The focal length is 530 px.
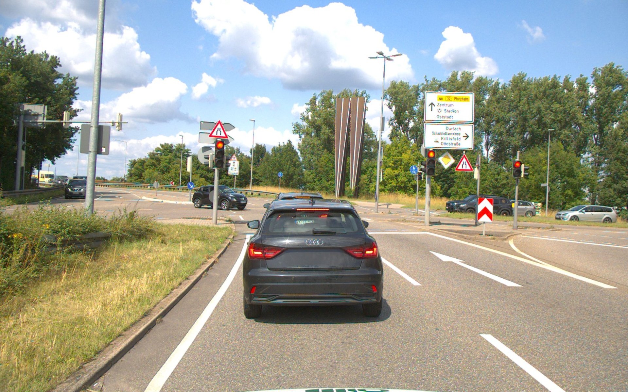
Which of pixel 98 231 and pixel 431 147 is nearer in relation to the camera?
pixel 98 231

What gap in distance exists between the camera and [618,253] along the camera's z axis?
50.9ft

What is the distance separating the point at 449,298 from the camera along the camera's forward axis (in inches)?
306

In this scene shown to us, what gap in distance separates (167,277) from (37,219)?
2.24 m

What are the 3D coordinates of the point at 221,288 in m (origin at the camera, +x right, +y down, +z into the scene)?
(-1.54, 1.45, 8.39)

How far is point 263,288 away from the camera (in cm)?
609

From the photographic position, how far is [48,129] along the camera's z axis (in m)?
43.6

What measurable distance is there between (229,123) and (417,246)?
1121cm

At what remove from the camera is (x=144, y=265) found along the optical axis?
31.1 ft

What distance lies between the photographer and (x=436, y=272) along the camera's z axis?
10.3 meters

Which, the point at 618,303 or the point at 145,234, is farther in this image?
the point at 145,234

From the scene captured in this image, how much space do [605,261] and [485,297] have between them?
6.71 meters

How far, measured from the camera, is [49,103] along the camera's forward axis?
43147mm

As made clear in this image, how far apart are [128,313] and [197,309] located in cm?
114

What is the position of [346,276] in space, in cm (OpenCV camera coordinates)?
(31, 90, 598)

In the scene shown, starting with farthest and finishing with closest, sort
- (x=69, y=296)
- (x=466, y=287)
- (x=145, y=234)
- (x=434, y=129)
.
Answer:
(x=434, y=129) > (x=145, y=234) > (x=466, y=287) > (x=69, y=296)

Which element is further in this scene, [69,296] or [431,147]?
[431,147]

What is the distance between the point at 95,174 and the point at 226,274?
3732mm

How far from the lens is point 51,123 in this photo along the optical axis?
37841 mm

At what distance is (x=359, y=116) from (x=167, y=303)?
58.8m

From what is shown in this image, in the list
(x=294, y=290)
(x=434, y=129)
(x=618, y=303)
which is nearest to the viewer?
(x=294, y=290)

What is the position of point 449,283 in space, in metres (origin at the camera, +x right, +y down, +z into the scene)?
(2.21, 1.46, 8.92)

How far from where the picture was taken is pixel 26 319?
5.38 m
